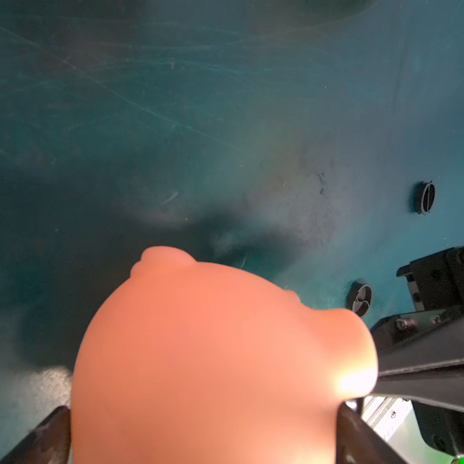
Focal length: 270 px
| the peach piggy bank seen at (216, 374) alignment move from the gripper's centerline | Right by 0.5 centimeters / up by 2.1 centimeters. |
